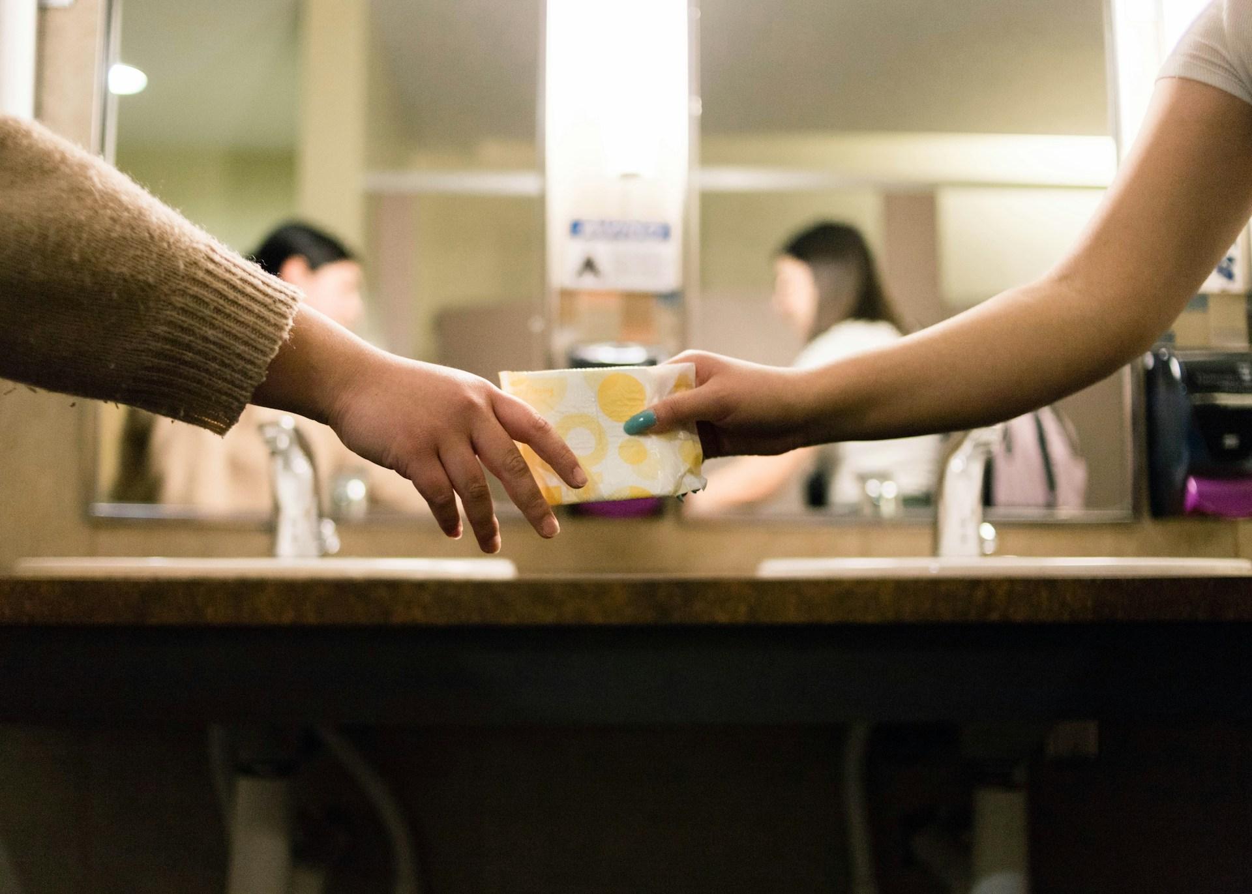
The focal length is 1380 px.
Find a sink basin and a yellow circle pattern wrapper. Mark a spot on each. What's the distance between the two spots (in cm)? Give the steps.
Sink basin: pixel (268, 567), depth ~ 116.9 cm
Yellow circle pattern wrapper: pixel (605, 435), depth ~ 78.3 cm
Gap in the image plane ~ 31.2 cm
Depth gap = 116.9 - 78.3 = 38.6 cm
Distance = sqrt(gap in the image plane**2 + depth gap**2) = sqrt(31.2**2 + 38.6**2) = 49.6 cm
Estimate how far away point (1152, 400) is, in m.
1.427
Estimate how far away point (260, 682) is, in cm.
81.2
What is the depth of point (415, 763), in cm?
131.6
